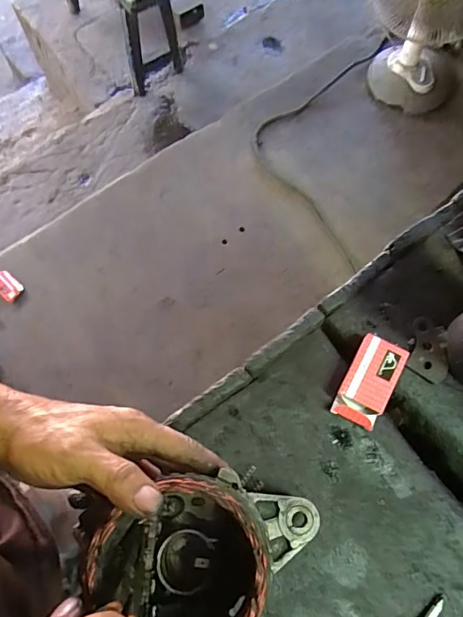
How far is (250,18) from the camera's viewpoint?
7.110 feet

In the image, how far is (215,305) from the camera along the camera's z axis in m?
1.358

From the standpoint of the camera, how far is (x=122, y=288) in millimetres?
1391

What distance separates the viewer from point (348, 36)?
178.2 cm

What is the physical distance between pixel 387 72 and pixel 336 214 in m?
0.553

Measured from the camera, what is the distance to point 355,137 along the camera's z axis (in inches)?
62.29

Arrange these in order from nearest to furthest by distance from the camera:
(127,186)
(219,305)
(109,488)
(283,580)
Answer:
(109,488)
(283,580)
(219,305)
(127,186)

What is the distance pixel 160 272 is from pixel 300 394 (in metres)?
1.042

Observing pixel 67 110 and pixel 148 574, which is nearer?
pixel 148 574

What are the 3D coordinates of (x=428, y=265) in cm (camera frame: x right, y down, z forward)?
(20.0, -4.1, 45.5)

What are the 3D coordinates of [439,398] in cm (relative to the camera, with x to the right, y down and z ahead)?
(19.4, 8.5, 40.8)

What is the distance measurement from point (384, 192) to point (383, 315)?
3.890 feet

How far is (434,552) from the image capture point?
1.205 ft

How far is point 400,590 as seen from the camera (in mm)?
362

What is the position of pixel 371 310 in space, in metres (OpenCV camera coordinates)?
(0.138, 0.004, 0.440)

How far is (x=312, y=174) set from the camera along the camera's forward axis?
5.101 ft

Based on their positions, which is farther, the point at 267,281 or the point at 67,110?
the point at 67,110

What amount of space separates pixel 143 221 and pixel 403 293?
1.140 m

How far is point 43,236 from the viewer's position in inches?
56.03

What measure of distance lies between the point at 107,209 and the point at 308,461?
4.090 ft

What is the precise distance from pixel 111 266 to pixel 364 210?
0.815 metres

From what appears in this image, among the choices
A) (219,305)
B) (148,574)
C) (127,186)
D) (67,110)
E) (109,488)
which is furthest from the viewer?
(67,110)

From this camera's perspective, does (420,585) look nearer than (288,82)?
Yes
